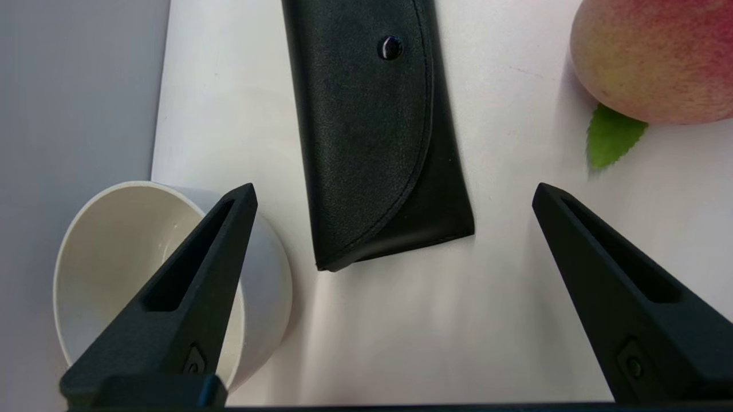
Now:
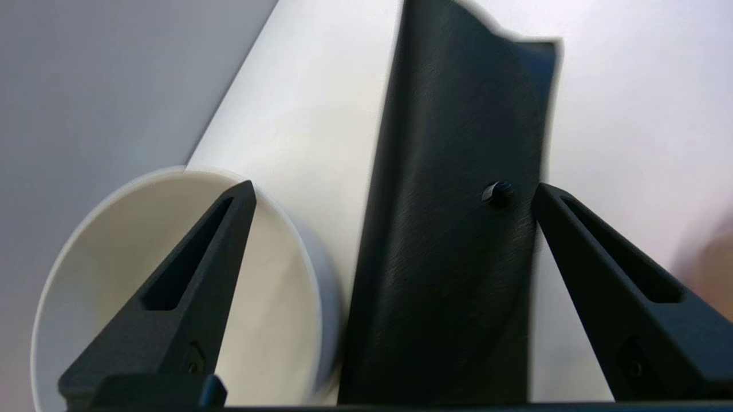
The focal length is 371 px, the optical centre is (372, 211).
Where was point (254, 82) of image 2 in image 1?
[192, 29]
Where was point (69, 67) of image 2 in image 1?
[24, 54]
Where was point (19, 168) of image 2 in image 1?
[24, 151]
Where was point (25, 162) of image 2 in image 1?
[26, 145]
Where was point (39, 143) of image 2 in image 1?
[31, 127]
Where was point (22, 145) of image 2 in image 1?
[18, 131]
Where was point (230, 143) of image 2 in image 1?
[191, 91]
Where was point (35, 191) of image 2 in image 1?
[46, 169]
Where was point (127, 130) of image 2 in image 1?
[99, 102]
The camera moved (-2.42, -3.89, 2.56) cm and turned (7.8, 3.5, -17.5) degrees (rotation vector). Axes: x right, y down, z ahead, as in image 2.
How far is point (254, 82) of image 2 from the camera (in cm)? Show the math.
Same point in image 1: (192, 29)
Lens distortion: small
Corrected for the turn = (192, 29) rotated by (-7.8, -3.5, 17.5) degrees = (230, 37)
Shift in y = 37 - 82 = -45 px
Pixels from centre = 37 - 211 = -174 px
Depth = (focal length * move down - pixels from centre * move ahead) / shift = (371 * (-3.89) - (-174) * 2.56) / (-45) = (-1443.19 - (-445.44)) / (-45) = -997.75 / (-45) = 22.2 cm
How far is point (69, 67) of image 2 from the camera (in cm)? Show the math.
Same point in image 1: (24, 54)
Lens distortion: small
Corrected for the turn = (24, 54) rotated by (-7.8, -3.5, 17.5) degrees = (61, 6)
Shift in y = 6 - 67 = -61 px
Pixels from centre = 6 - 211 = -205 px
Depth = (focal length * move down - pixels from centre * move ahead) / shift = (371 * (-3.89) - (-205) * 2.56) / (-61) = (-1443.19 - (-524.8)) / (-61) = -918.39 / (-61) = 15.1 cm
